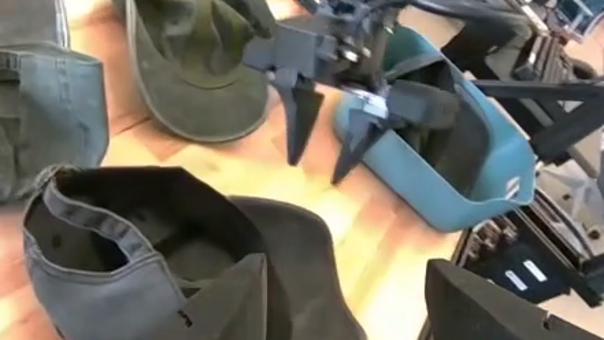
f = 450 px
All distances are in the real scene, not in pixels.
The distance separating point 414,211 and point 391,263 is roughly 4.5 inches.
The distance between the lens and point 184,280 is 14.7 inches.
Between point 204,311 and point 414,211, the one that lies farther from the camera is point 414,211.
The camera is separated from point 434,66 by 26.8 inches.
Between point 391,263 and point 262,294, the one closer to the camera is point 262,294.
